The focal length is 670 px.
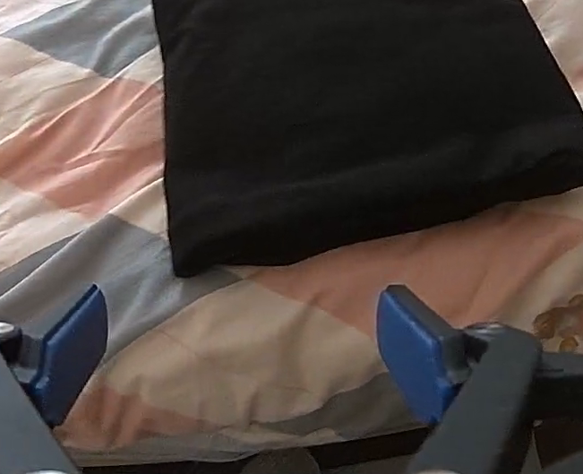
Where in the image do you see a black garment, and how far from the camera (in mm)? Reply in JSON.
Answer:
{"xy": [364, 103], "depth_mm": 448}

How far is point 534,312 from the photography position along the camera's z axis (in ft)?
1.391

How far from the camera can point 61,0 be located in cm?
57.3

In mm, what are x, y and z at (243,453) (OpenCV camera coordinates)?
(-35, 169, 503)

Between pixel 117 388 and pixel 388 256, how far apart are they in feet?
0.650

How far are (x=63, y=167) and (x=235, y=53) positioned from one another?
0.507 feet

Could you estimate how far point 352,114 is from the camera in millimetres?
446

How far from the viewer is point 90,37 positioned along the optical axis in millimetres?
544

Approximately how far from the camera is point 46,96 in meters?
0.513

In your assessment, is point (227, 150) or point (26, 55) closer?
point (227, 150)

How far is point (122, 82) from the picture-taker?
1.686ft

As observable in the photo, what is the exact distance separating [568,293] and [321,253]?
168 mm

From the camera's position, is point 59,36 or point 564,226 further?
point 59,36

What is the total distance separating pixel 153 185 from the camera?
0.463 meters

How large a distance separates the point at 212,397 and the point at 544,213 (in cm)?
25.0

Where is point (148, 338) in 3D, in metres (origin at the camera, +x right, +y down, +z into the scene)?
(-0.091, 0.067, 0.426)

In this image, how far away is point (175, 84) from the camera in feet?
1.577

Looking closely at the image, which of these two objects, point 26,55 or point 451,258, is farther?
point 26,55
